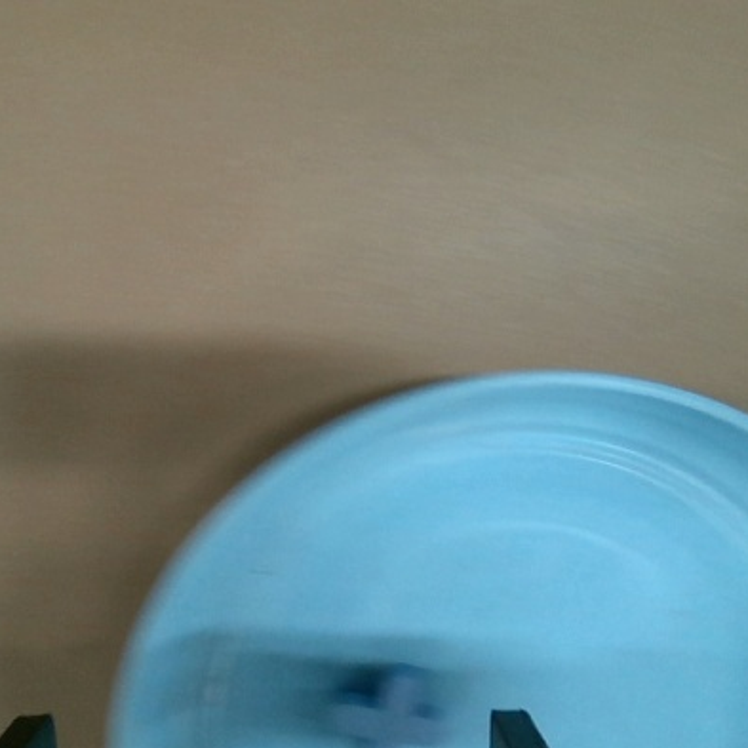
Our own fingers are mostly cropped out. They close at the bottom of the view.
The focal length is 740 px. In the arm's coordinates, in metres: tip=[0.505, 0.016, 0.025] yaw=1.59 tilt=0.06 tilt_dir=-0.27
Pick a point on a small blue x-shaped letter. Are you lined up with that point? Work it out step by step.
Small blue x-shaped letter: at (385, 707)
Where the gripper would land: (280, 674)
Gap right in the image ~ 0.027 m
Gap up in the image ~ -0.010 m
Image right, in the arm's axes = (cos(yaw), sin(yaw)) = (cos(1.59), sin(1.59)) = (-0.019, 1.000)
Image up, in the arm's axes = (-sin(yaw), cos(yaw)) = (-1.000, -0.019)
Move = gap right * image right + gap up * image up = 0.027 * (-0.019, 1.000) + (-0.010) * (-1.000, -0.019) = (0.009, 0.027) m
New position = tip + move = (0.505, 0.016) + (0.009, 0.027) = (0.514, 0.043) m
Distance to move = sqrt(0.009**2 + 0.027**2) = 0.028 m
Lined up (within 0.02 m)? 0.028 >= 0.02, so no
